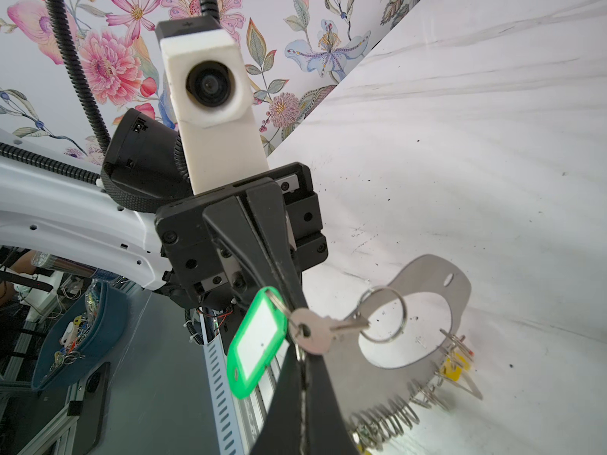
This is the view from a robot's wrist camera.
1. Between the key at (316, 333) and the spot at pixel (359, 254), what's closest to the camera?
the key at (316, 333)
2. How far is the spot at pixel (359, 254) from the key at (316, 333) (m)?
0.307 meters
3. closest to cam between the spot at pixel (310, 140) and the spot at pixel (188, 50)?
the spot at pixel (188, 50)
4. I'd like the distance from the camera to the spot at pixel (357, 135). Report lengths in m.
0.511 meters
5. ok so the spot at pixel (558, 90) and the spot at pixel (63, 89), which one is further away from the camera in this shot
the spot at pixel (63, 89)
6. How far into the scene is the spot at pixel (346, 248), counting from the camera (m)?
0.405 meters
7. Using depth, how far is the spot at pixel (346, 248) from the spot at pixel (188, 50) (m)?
0.340 meters
